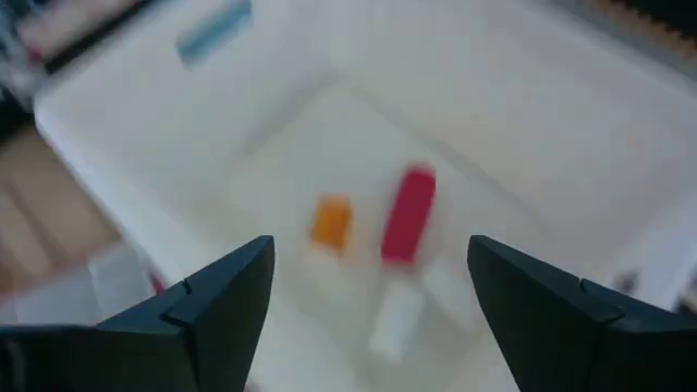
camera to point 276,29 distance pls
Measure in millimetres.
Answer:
About 348 mm
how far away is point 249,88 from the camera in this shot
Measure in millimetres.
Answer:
About 374 mm
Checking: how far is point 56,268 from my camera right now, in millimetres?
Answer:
About 412 mm
